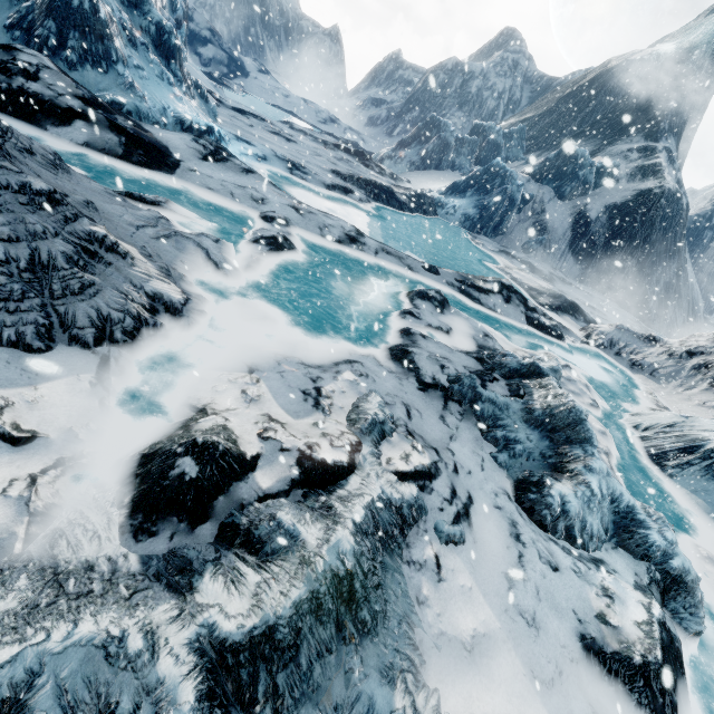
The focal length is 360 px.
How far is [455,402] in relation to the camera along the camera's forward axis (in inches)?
256

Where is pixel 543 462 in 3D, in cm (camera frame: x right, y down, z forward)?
(312, 176, 596)

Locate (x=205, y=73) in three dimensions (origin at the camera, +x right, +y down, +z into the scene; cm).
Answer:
(-1698, -3189, 4009)

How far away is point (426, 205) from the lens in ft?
92.3

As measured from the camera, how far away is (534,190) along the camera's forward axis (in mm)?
35406

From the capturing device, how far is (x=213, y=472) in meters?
3.28

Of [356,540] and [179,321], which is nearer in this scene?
[356,540]

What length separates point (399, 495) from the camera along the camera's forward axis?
13.5 feet

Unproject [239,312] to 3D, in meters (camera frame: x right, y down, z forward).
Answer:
(-2.11, -0.79, 6.41)

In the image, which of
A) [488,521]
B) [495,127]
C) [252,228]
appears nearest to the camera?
[488,521]

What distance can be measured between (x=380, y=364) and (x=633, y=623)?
4879 millimetres

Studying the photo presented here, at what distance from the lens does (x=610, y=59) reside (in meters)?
48.3

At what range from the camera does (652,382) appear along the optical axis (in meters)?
14.9

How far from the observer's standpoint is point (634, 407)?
38.7 ft

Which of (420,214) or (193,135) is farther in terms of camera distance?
(420,214)

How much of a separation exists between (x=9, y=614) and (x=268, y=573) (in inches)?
61.6

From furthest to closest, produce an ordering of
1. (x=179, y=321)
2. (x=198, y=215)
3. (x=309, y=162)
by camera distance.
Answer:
(x=309, y=162) > (x=198, y=215) > (x=179, y=321)

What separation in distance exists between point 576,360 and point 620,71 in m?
53.6

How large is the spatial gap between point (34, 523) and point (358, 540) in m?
2.64

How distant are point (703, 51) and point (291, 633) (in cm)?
7062

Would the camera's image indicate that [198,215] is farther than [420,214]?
No

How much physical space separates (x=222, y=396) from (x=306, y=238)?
8.03 meters

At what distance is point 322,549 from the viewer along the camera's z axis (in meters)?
3.08
